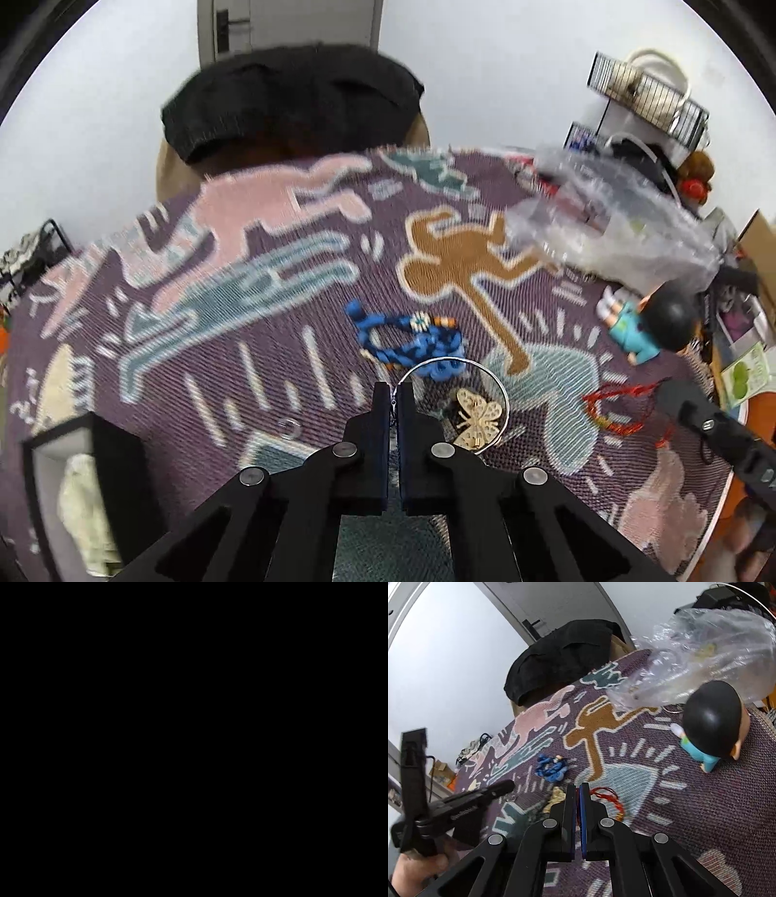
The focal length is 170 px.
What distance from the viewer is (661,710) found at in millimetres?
242

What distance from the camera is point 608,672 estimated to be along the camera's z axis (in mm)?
401

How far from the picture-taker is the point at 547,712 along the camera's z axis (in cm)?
45.7

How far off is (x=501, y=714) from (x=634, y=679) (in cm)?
179.5

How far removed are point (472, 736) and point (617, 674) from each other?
6.742 feet

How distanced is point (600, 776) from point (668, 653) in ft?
0.598

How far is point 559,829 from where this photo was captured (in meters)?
0.076

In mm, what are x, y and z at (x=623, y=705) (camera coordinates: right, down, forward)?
(59, -48, 239)

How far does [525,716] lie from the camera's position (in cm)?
47.7

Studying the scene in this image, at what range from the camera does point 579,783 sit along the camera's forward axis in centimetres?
23.8

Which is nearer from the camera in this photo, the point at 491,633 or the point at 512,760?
the point at 512,760

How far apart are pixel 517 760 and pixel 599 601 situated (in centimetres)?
160.5

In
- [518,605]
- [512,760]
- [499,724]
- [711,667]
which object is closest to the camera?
[711,667]

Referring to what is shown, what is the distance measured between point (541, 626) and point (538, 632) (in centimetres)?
7.0

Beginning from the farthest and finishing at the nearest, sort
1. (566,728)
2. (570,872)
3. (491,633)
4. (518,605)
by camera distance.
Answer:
(491,633) → (518,605) → (566,728) → (570,872)

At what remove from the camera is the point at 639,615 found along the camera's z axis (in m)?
1.041

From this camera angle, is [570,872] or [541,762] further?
[541,762]

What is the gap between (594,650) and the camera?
0.523 metres

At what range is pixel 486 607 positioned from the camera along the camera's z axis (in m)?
1.081

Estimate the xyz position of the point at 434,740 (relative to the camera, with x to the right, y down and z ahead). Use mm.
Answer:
(-2007, 1, 1747)

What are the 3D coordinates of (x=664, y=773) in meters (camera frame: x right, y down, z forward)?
(0.092, 0.037, 0.177)

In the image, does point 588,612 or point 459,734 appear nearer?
point 588,612

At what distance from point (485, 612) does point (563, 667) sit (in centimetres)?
132.1
